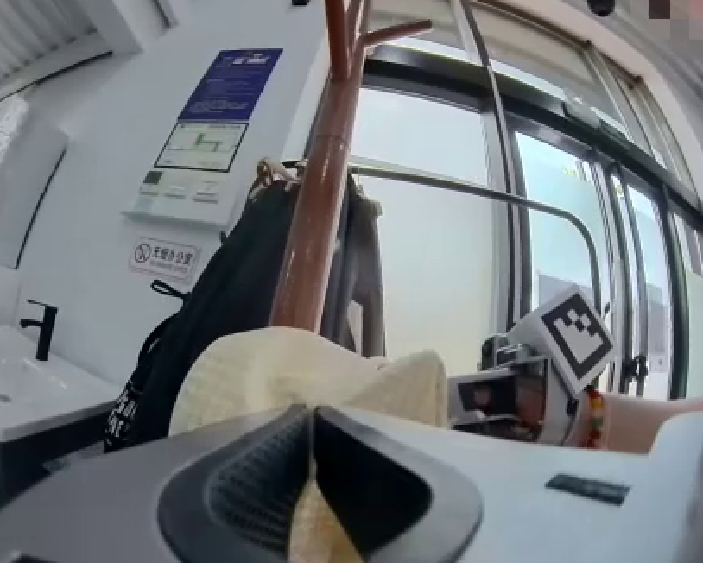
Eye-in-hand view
How far does the blue poster @ (x=230, y=87) lie from the point of view of this shot? Tell me briefly.
Maybe 779 mm.
Distance of the surface at (x=126, y=75) from the lens? Tell me briefly.
808 mm.
In this image, which is closer: the small sign @ (x=161, y=254) or the surface at (x=310, y=68)? Tell me briefly.
The small sign @ (x=161, y=254) is nearer.
Is the surface at (x=120, y=139) at a shallower depth than the surface at (x=303, y=218)? (yes/no)
No
how far past the surface at (x=95, y=420) is the surface at (x=95, y=320), depth-wise
Tell me briefly.
Around 201 mm, I think.
Find the real distance, not the image one, between the surface at (x=204, y=216) and the small sign @ (x=161, y=254). Tell me briefly.
Best guess: 187 mm.
What's the 3D distance the surface at (x=95, y=320) to the blue poster @ (x=230, y=87)? Tell me briefly.
It's about 972 mm.
